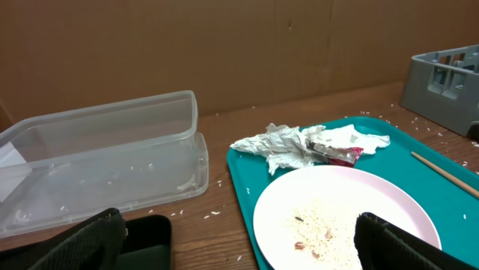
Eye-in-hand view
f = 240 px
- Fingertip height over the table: 6.8in
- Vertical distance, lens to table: 9.7in
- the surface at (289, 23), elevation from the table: 7.2in
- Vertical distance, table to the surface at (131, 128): 2.2in
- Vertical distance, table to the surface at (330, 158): 1.1in
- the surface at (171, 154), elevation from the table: 3.0in
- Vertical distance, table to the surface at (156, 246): 0.0in
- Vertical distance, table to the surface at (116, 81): 4.6in
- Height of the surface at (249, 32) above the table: 6.9in
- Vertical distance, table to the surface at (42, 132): 3.1in
